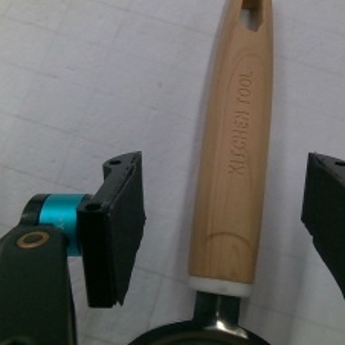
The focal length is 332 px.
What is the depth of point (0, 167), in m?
0.119
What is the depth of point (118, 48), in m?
0.135
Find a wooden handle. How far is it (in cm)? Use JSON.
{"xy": [236, 139], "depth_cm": 10.8}
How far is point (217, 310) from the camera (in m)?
0.099
